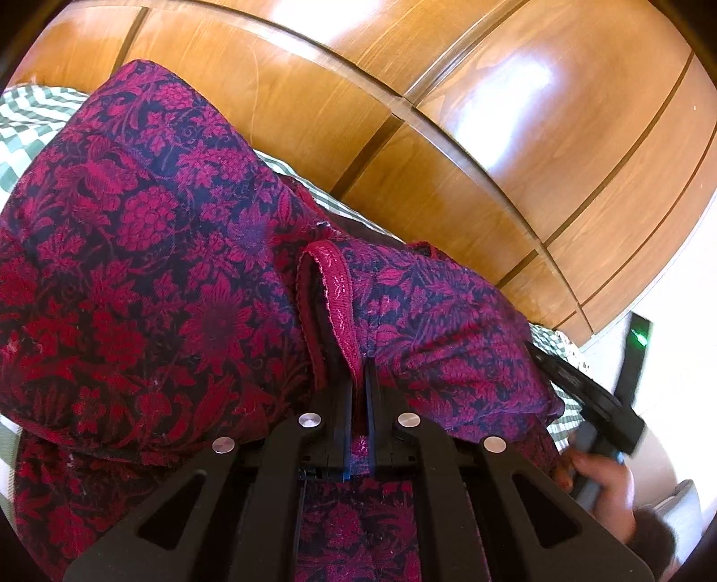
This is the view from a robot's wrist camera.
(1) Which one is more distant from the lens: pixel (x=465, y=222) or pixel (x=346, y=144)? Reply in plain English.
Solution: The farther one is pixel (x=465, y=222).
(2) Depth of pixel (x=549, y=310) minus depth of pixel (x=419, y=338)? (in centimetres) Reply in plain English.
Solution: Something like 50 centimeters.
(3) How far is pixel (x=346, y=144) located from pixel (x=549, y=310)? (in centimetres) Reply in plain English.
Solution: I get 69 centimeters.
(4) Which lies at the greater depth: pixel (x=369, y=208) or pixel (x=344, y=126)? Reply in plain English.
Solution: I think pixel (x=369, y=208).
